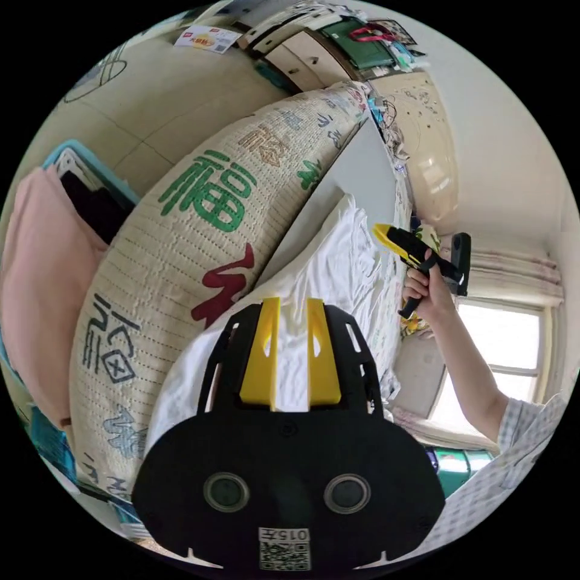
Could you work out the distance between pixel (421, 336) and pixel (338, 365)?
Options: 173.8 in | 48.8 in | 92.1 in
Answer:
92.1 in
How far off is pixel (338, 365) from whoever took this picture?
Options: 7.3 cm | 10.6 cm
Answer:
7.3 cm
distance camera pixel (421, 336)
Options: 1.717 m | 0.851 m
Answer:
1.717 m
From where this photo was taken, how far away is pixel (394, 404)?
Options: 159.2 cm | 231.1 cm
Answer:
159.2 cm
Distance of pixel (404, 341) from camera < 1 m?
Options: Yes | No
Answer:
No
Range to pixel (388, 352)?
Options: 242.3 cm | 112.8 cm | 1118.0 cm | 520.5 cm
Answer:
112.8 cm
